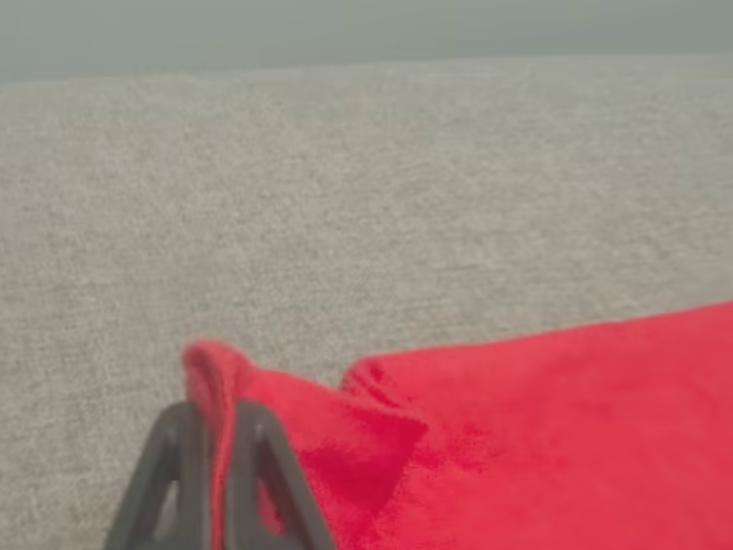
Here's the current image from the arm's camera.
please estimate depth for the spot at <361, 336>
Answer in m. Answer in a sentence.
The estimated depth of the spot at <361, 336> from the camera is 0.163 m.
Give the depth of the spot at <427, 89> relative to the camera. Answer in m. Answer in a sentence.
The z-distance from the camera to the spot at <427, 89> is 0.268 m.
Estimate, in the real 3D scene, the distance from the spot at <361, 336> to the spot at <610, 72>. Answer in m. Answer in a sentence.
Taking depth into account, the spot at <361, 336> and the spot at <610, 72> are 0.179 m apart.
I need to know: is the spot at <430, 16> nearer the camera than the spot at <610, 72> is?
nope
